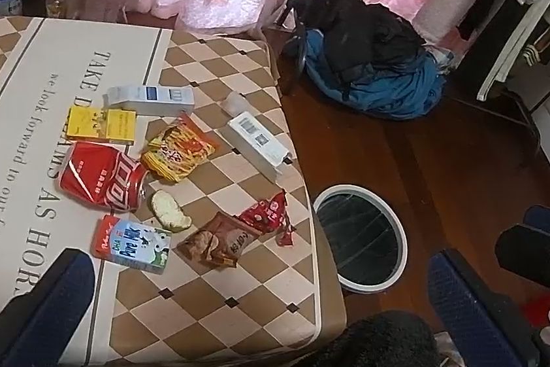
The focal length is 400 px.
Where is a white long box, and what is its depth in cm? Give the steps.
Pixel: (260, 142)
Endpoints: (230, 119), (284, 169)
Apparent span = √((284 − 230)² + (169 − 119)²) = 74 px
Real span ≈ 11.0 cm
Depth = focal length × real span ÷ apparent span = 400 × 11.0 ÷ 74 = 59.5 cm
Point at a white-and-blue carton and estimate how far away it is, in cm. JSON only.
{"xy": [151, 99], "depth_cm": 57.8}
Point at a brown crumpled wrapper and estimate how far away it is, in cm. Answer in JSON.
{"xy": [217, 246], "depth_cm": 47.8}
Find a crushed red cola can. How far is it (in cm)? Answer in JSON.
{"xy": [101, 184], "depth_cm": 45.7}
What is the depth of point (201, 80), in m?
0.682
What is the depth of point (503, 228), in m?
1.394
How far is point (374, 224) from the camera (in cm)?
90.3
